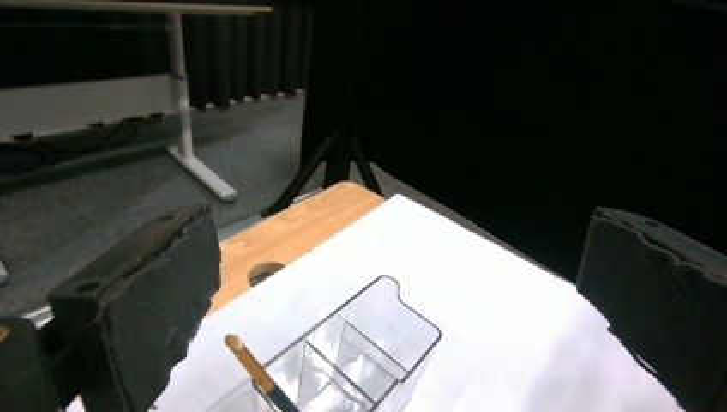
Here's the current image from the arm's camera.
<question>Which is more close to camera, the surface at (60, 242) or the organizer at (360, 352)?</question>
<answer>The organizer at (360, 352).</answer>
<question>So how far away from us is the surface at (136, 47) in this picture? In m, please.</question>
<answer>1.67 m.</answer>
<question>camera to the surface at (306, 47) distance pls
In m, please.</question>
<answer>2.53 m.</answer>
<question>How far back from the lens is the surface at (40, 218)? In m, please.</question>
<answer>1.28 m.</answer>
